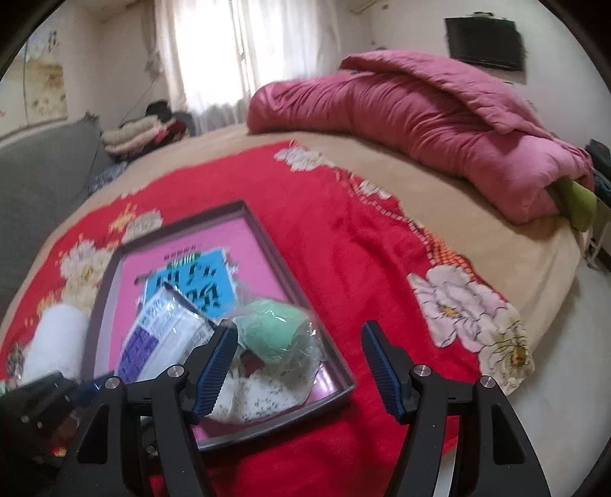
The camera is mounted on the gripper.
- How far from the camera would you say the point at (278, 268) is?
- 0.239 meters.
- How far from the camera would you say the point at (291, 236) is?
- 0.286 meters.
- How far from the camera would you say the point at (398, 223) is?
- 0.301 meters.
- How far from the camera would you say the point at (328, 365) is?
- 0.162 meters.
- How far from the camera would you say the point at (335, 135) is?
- 0.792 meters.
